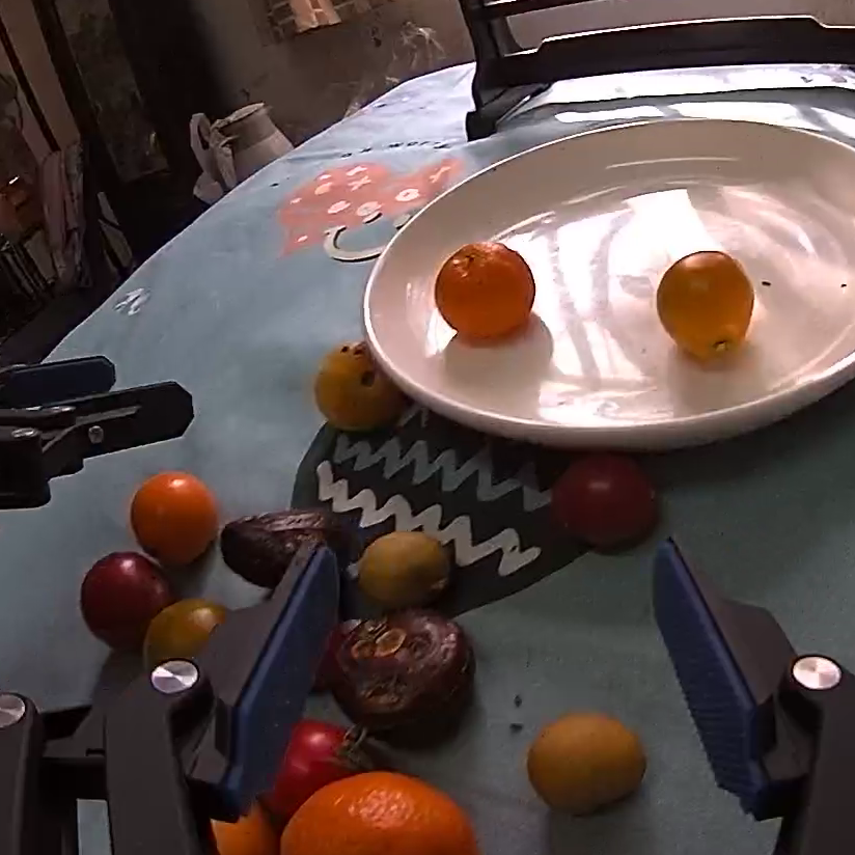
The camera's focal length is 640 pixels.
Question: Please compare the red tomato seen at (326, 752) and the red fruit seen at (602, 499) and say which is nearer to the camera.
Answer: The red tomato.

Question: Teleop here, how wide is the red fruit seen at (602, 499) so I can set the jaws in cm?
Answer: About 3.2 cm.

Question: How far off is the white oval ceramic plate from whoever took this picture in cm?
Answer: About 26.9 cm.

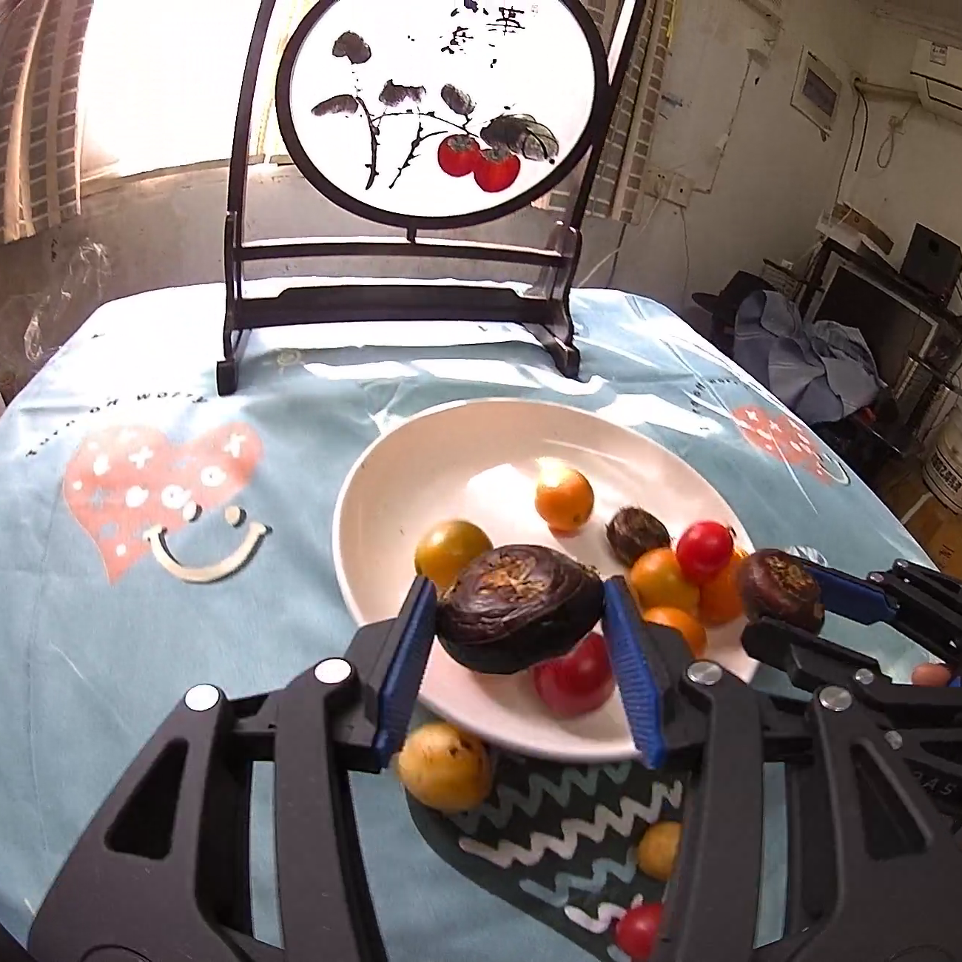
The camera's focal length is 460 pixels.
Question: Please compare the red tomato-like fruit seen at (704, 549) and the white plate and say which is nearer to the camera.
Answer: The red tomato-like fruit.

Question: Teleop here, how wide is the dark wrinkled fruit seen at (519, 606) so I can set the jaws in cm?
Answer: About 4.5 cm.

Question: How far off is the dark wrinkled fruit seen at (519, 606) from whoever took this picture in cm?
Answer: About 10.7 cm.

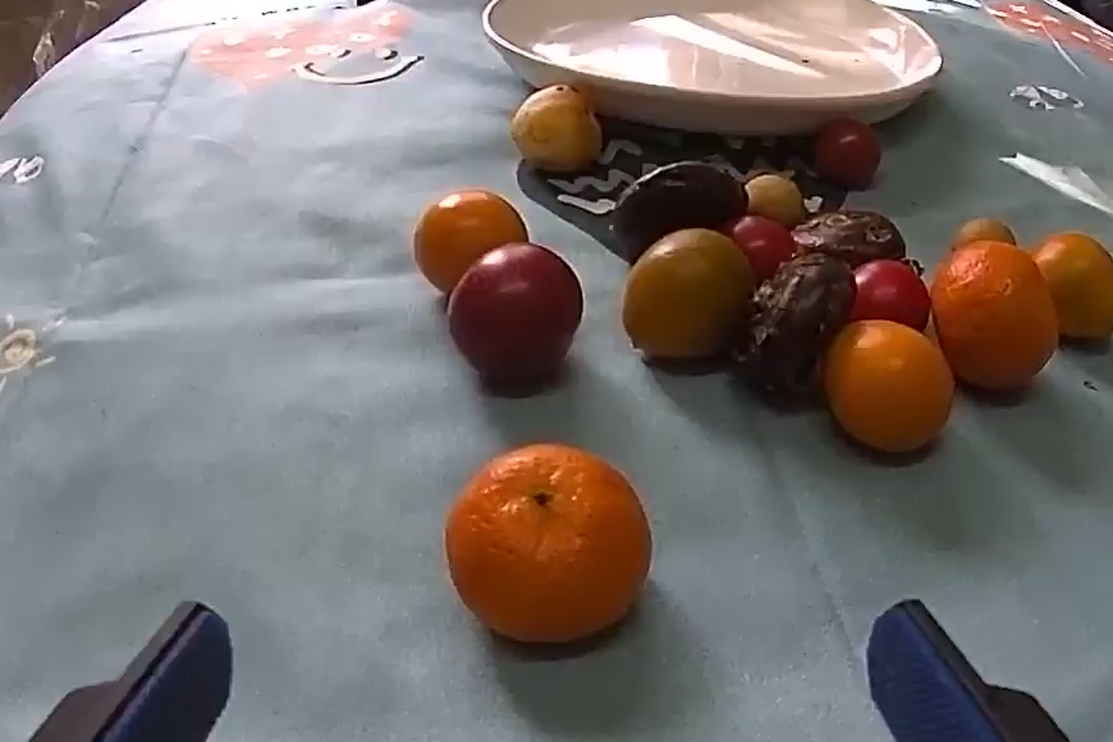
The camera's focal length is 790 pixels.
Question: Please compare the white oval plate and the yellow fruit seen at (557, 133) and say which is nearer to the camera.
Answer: The yellow fruit.

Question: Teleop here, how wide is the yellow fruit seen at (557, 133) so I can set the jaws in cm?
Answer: About 3.6 cm.

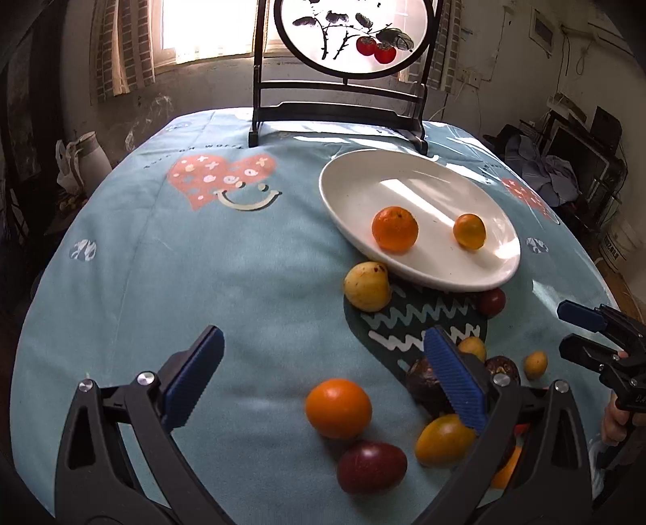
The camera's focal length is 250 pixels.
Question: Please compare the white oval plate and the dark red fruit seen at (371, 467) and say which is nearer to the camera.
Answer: The dark red fruit.

